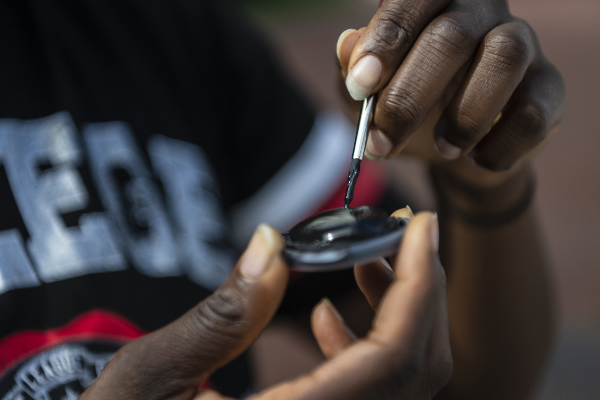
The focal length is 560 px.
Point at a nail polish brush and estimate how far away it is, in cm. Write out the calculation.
Position in the image: (358, 148)
Edges: (346, 208), (370, 96)
Size in pixels = √((370 - 346)² + (208 - 96)²) = 115 px
Actual size ≈ 3.6 cm
Depth = focal length · actual size / size in pixels = 560 · 3.6 / 115 = 17.5 cm
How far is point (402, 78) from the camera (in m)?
0.171
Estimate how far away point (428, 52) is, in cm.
17.1
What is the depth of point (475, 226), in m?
0.250
